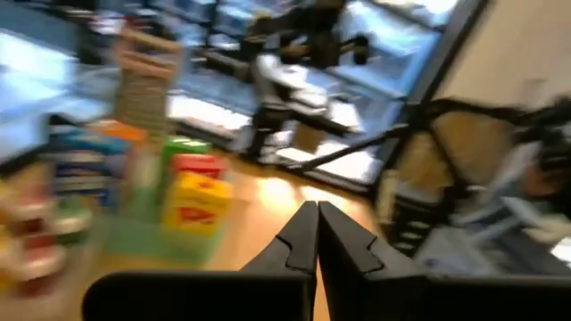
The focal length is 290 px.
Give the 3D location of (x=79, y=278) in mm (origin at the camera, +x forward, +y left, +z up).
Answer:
(353, 257, -142)

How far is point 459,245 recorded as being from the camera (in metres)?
2.50

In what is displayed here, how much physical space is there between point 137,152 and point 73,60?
3.24 meters

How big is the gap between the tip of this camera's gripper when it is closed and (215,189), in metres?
0.32

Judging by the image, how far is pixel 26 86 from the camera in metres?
2.34

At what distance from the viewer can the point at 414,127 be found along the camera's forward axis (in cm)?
74.3

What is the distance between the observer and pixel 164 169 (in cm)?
48.4

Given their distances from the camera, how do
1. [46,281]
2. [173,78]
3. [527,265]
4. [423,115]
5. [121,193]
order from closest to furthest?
[46,281] < [121,193] < [173,78] < [423,115] < [527,265]

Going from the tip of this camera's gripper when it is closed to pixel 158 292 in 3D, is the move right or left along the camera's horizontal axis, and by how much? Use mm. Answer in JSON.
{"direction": "left", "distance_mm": 26}

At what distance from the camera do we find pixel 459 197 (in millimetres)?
849

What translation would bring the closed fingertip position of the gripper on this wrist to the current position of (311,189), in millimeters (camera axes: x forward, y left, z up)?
(666, -53, -51)

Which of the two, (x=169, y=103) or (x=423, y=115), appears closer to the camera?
(x=169, y=103)

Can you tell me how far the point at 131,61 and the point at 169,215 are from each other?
340 millimetres

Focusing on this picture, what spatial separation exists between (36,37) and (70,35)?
0.47m

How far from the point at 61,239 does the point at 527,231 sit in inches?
96.24

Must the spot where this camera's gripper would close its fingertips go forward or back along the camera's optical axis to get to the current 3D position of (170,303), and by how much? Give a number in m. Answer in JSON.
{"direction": "back", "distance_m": 0.073}

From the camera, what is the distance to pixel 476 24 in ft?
2.19

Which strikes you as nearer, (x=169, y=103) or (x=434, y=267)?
(x=169, y=103)

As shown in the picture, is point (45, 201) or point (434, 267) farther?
point (434, 267)

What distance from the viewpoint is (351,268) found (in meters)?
0.06

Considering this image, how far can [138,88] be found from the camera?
58.6cm

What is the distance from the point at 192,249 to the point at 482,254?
2001mm

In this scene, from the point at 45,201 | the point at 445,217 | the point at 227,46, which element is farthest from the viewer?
the point at 227,46

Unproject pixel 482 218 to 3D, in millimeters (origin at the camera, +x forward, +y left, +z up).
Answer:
(1819, -1233, -347)

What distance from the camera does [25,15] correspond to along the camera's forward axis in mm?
2958

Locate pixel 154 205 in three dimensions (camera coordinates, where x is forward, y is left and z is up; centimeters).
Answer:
(51.2, 23.7, -7.5)

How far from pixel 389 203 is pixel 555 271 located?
4.868 ft
